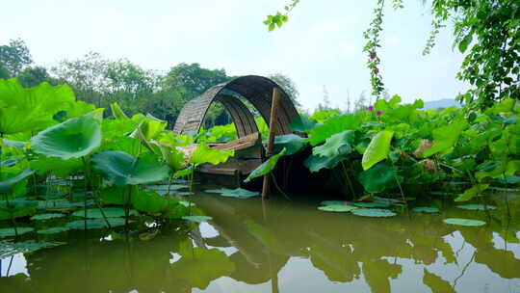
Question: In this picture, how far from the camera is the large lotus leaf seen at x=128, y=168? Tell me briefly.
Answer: Estimated at 284 centimeters.

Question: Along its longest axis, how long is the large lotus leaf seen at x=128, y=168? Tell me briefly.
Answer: Approximately 52 centimeters.

